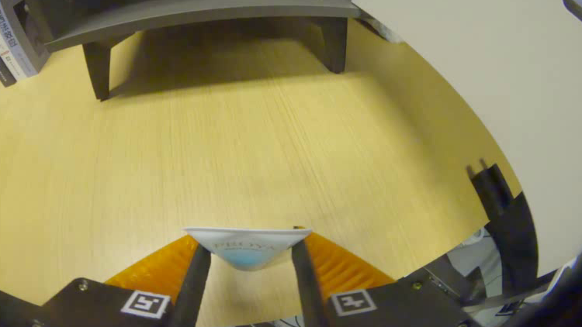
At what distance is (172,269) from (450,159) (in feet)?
1.092

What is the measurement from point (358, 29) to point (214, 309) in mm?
558

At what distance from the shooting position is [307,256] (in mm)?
118

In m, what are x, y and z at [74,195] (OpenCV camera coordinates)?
(-0.220, 0.047, 0.192)

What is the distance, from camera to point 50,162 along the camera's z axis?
0.200 metres

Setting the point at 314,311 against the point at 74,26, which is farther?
the point at 74,26

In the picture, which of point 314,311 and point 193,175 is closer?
point 314,311

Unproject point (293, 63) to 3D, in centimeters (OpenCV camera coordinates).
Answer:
(0.7, -15.9, 33.1)

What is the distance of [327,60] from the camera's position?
1.072ft

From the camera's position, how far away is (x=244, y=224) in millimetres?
214

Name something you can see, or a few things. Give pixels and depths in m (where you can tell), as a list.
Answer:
- desk [233, 149]: 0.250 m
- small white-and-blue packet [249, 245]

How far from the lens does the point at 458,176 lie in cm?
28.0

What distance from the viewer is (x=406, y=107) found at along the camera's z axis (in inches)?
12.79

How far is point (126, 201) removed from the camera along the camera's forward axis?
0.669 feet

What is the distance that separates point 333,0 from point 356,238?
11.00 inches

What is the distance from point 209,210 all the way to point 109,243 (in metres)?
0.106

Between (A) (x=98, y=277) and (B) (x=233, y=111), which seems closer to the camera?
(A) (x=98, y=277)

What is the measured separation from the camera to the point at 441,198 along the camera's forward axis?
25.8cm
